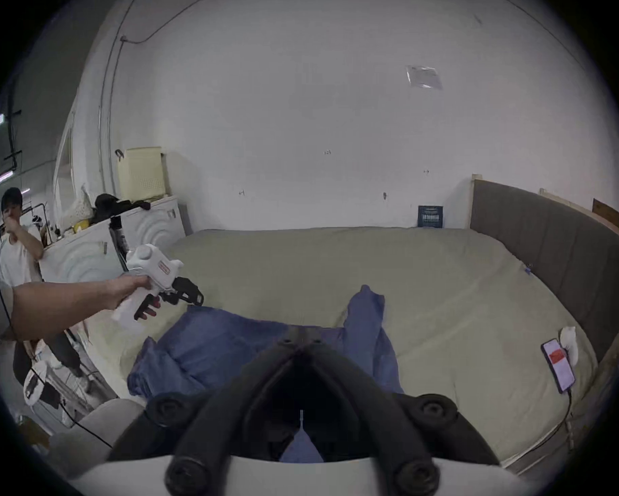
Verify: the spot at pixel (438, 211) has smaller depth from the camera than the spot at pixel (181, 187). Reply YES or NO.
YES
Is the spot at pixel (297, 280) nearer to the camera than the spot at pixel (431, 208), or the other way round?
spot at pixel (297, 280)
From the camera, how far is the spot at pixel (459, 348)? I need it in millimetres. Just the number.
296
